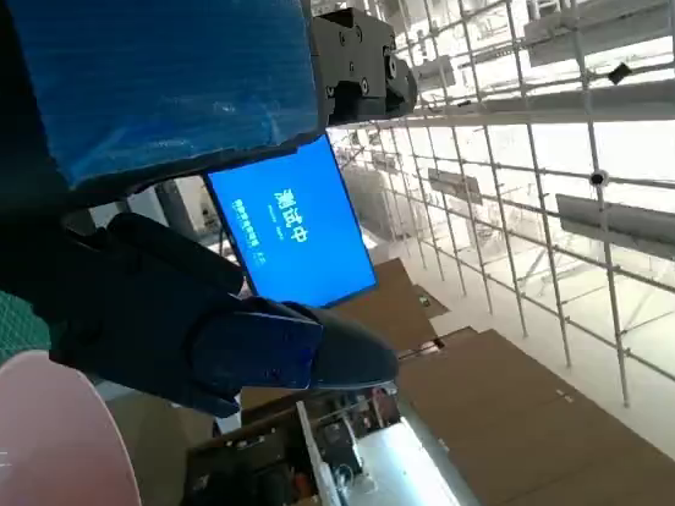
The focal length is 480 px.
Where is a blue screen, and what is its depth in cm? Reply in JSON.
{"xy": [294, 232], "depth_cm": 125.3}
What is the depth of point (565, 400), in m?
2.91
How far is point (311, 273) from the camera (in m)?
1.27
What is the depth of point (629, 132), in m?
3.02
